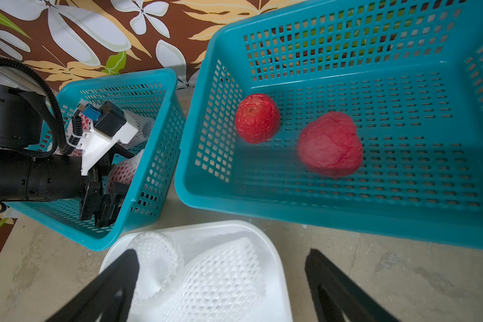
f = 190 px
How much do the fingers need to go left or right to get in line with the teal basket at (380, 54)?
Probably 224 millimeters to the right.
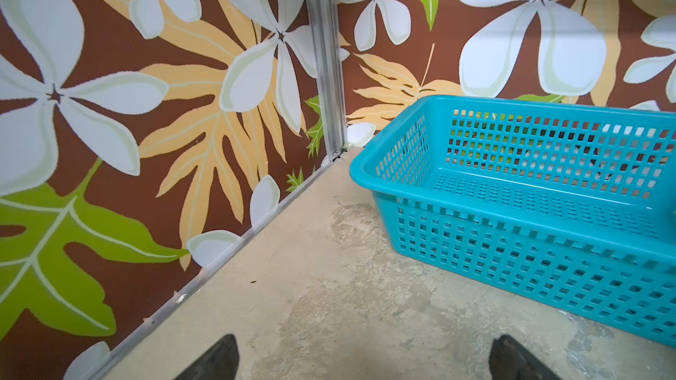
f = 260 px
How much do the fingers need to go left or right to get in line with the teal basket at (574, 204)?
Probably 272 millimeters to the right.
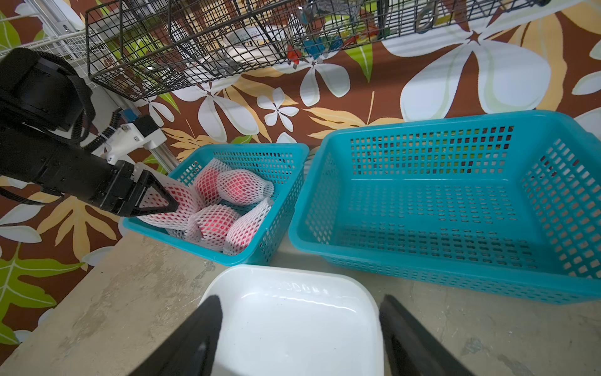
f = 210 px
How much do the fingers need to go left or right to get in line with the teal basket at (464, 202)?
Probably 276 millimeters to the right.
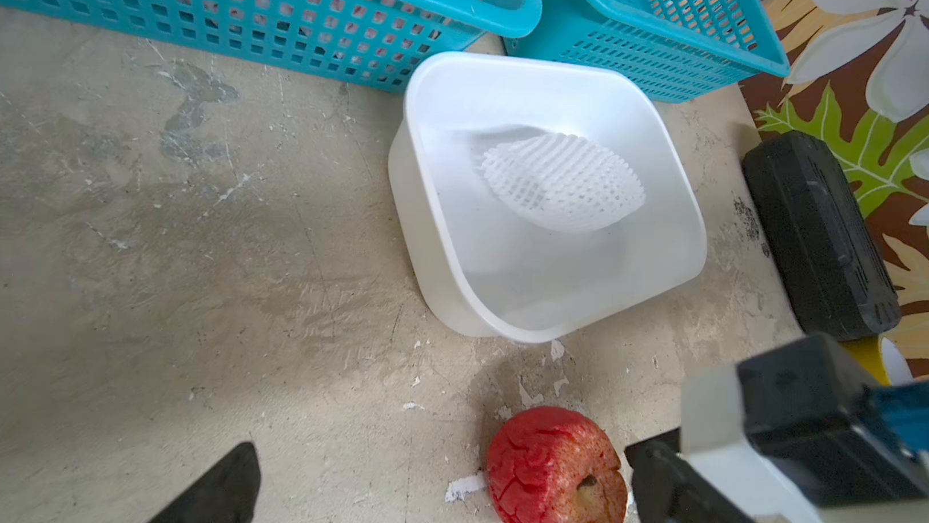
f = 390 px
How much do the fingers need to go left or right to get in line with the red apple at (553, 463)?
Probably 49 millimeters to the right.
